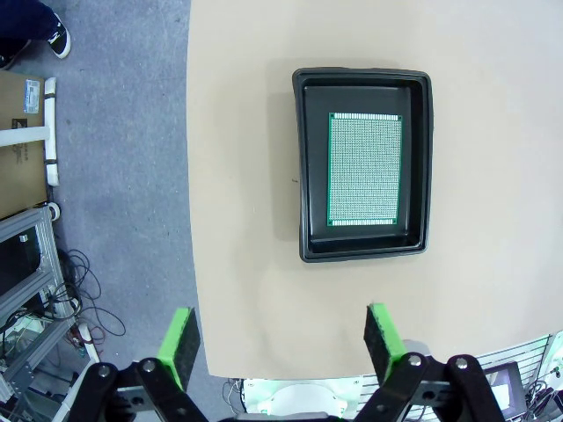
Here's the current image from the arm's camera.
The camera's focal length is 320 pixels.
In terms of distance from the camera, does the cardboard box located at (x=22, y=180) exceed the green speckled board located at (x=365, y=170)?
Yes
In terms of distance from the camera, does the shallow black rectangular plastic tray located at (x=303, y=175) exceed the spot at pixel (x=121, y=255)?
No
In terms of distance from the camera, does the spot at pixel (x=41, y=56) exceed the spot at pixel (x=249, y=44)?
Yes
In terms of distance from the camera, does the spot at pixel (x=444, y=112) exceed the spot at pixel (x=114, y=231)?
No
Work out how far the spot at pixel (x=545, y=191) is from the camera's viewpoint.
Roughly 33.6 centimeters
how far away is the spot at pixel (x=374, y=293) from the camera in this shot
Roughly 36.7 centimeters
